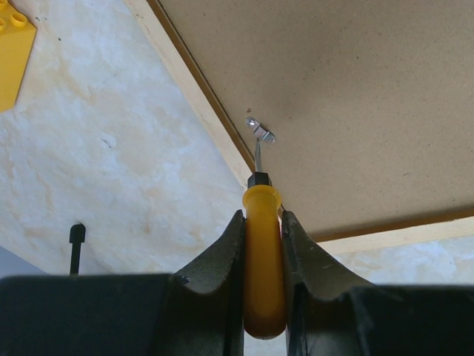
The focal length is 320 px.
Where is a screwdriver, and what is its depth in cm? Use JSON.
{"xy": [263, 293], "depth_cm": 10.0}
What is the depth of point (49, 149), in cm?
31.3
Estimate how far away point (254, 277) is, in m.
0.10
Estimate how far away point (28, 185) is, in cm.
36.3
